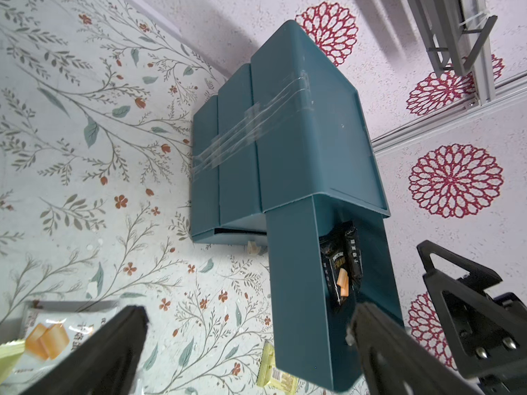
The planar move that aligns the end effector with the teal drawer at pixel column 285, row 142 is 30 mm right and 18 mm up.
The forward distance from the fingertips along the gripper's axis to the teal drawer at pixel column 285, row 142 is 168 mm.
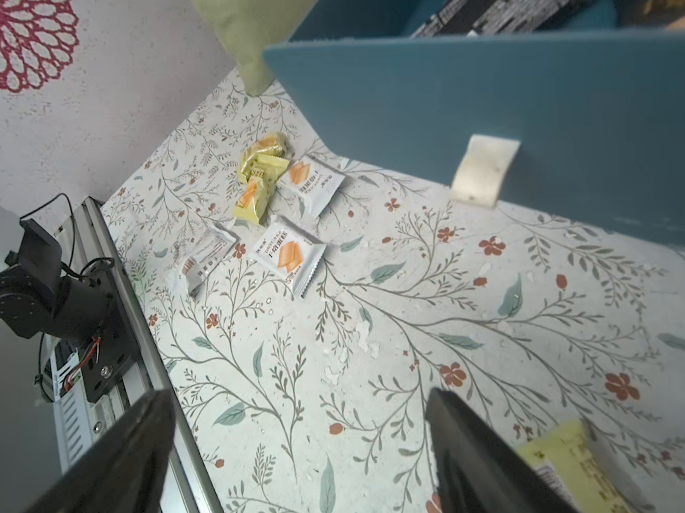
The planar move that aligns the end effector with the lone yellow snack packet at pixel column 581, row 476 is 144 mm right and 103 mm down.
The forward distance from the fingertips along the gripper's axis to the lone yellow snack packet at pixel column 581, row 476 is 42 mm.
